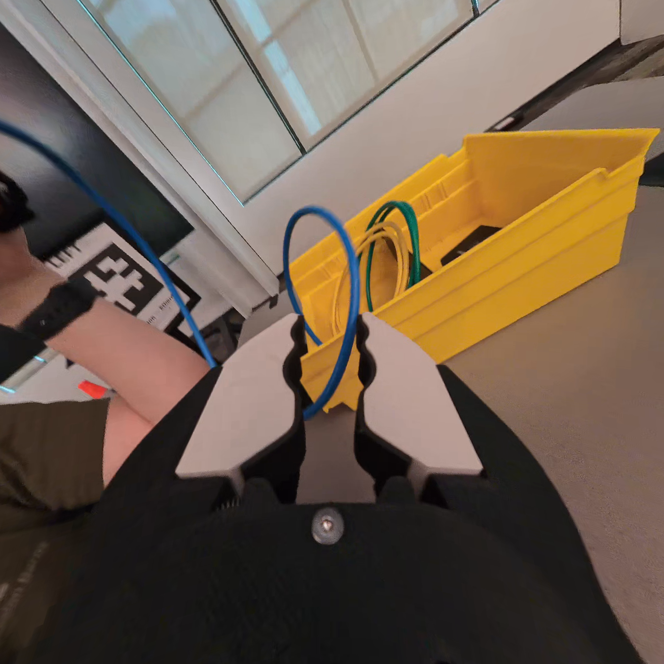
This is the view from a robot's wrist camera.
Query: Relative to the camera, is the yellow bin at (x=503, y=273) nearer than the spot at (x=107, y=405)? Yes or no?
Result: Yes
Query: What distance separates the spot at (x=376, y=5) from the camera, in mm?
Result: 1959 mm
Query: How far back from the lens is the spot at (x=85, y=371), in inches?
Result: 94.1 in
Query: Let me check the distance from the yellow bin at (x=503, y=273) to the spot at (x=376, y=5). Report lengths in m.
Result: 2.855 m
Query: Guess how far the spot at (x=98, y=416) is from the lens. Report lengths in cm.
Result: 30.7 cm
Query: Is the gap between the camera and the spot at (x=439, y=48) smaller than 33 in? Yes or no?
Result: No
